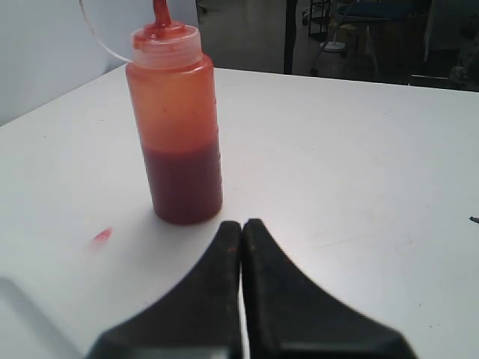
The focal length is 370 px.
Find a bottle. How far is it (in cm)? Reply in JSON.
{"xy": [170, 71], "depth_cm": 26.1}
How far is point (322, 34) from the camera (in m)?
3.28
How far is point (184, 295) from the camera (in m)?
0.08
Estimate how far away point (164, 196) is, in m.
0.33
